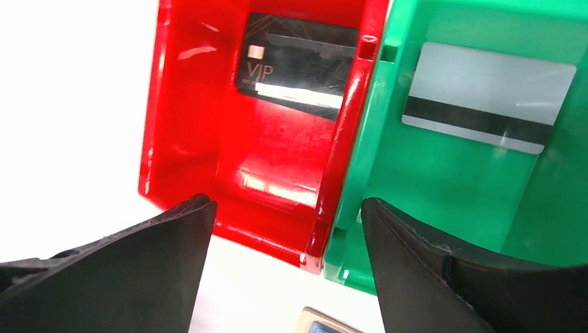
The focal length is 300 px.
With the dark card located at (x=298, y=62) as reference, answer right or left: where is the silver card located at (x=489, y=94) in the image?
right

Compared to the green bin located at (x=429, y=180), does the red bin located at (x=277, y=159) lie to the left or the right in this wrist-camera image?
left

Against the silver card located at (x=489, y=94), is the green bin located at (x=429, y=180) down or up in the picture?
down

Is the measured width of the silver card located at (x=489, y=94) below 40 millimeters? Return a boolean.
false

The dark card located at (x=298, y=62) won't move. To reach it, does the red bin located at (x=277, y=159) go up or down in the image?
up

